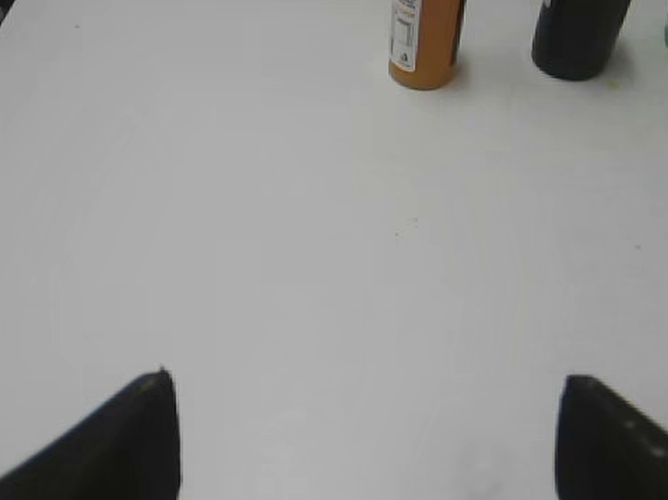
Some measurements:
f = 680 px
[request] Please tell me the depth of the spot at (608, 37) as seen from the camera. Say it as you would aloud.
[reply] forty-six centimetres
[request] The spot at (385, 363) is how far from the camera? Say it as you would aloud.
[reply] thirty-four centimetres
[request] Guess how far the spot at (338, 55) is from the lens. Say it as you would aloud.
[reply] fifty-one centimetres
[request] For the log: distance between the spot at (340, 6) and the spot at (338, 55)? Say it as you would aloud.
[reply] seven centimetres
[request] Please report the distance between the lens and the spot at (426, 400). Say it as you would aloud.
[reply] thirty-three centimetres
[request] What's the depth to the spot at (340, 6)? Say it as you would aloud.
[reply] fifty-five centimetres
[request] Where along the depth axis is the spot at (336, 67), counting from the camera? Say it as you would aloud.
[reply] fifty centimetres
